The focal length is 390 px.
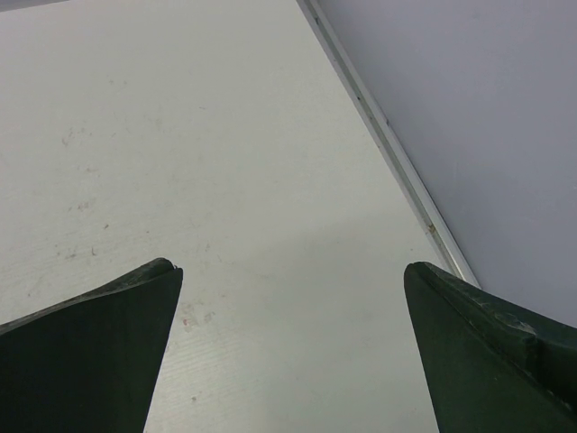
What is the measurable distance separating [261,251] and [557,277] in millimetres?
269

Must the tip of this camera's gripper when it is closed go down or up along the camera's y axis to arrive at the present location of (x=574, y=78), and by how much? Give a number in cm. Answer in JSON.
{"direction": "up", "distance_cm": 11.5}

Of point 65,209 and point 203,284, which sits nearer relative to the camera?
point 203,284

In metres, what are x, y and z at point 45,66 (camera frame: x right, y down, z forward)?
(-0.302, -0.187, 0.489)

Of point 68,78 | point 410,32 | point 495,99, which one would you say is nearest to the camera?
point 495,99

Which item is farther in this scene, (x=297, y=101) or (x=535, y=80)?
(x=297, y=101)

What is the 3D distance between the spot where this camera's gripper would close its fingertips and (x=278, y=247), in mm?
252

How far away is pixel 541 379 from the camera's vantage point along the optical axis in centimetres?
6.5

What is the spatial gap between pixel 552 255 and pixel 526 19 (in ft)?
0.637

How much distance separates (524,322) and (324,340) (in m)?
0.297

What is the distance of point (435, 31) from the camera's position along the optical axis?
0.386m

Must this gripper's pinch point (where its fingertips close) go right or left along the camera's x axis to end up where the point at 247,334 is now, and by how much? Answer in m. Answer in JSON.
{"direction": "left", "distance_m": 0.038}

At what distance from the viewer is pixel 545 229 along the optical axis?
0.329 m

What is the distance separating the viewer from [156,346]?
12.3cm

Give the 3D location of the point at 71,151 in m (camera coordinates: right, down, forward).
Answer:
(-0.240, -0.072, 0.437)

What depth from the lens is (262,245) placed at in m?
0.400

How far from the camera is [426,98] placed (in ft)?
1.413

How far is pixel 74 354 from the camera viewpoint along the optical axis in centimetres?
7.9

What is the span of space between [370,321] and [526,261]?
157 mm

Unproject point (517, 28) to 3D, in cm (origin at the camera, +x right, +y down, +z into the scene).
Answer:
(17.9, -14.7, 29.9)

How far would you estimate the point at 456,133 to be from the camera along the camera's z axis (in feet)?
1.312

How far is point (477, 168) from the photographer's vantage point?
385 mm

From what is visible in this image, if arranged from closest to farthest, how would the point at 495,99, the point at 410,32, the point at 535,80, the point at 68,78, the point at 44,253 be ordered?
the point at 535,80 < the point at 495,99 < the point at 44,253 < the point at 410,32 < the point at 68,78

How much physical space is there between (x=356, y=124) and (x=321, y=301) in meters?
0.222

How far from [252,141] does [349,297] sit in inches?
8.16

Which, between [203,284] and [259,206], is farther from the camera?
[259,206]

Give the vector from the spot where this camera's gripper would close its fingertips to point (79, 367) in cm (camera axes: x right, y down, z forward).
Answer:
(-4.4, 1.3, -6.9)
